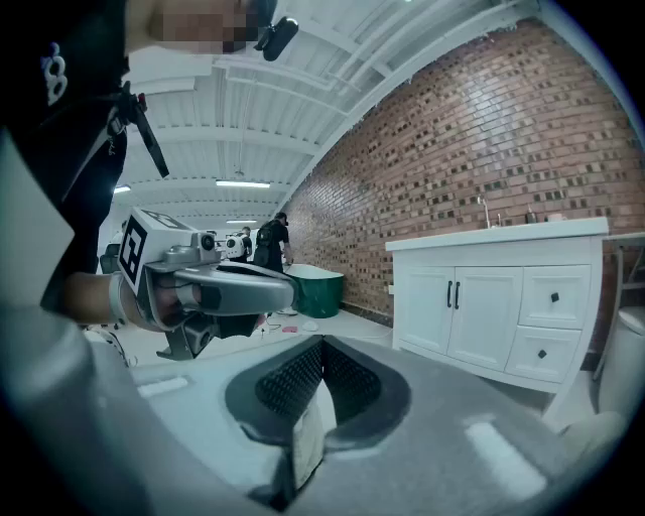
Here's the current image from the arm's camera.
Is the doors at (454, 303) located more distant from the camera compared to the spot at pixel (392, 153)?
1) Yes 2) No
2

Is the spot at pixel (372, 332) located more distant from the camera compared to the spot at pixel (250, 163)?
1) Yes 2) No
2

Is the spot at pixel (332, 330) located more distant from the camera compared to the spot at pixel (330, 203)?
1) No 2) Yes
1

Is the spot at pixel (338, 318) located more distant from the camera compared to the spot at pixel (281, 184)?
1) Yes 2) No
2

how far is the doors at (454, 303) from the spot at pixel (392, 153) in real life
1) 1.43 m 2) 0.75 m
1

Kindly provide the distance between the spot at pixel (281, 184) and the spot at pixel (332, 330).
1) 4.04 m 2) 1.13 m 3) 2.14 m 4) 7.61 m
1

I want to know how far the spot at pixel (250, 163) is from the spot at pixel (372, 332).
1) 13.72 m 2) 7.30 m 3) 3.89 m
3

